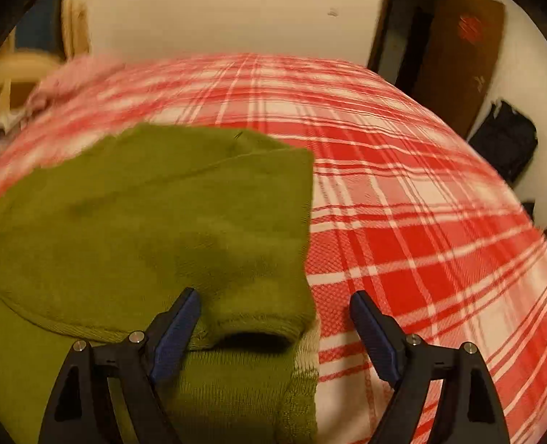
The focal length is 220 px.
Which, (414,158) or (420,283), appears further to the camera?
(414,158)

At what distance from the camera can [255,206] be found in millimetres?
145

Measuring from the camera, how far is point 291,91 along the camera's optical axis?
35.2 cm

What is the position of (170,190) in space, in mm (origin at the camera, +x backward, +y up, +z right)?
(-152, 24, -76)

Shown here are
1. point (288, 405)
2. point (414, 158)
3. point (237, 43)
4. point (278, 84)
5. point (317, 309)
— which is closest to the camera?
point (288, 405)

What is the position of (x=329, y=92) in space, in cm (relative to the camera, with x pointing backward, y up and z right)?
(-38.5, 26.3, 11.2)

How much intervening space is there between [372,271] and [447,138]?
0.444m

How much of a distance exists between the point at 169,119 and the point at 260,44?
1.767 m

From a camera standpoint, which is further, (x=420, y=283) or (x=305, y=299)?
(x=420, y=283)

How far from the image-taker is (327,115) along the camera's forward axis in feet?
0.953

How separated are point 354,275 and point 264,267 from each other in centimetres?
6.3

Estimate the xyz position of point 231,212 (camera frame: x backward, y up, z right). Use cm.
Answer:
(-14.2, 0.6, -2.7)

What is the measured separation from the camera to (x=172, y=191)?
0.498ft

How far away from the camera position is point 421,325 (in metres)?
0.107

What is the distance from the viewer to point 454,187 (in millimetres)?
221

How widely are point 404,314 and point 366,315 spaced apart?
0.165 ft

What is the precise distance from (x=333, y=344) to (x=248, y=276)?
5.8 centimetres

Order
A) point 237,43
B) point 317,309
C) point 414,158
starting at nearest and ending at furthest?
point 317,309
point 414,158
point 237,43

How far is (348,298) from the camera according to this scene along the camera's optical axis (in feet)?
0.394

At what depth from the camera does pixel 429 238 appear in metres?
0.159

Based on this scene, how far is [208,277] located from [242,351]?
0.041m

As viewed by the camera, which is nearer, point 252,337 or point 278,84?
point 252,337

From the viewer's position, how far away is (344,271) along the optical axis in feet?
0.436
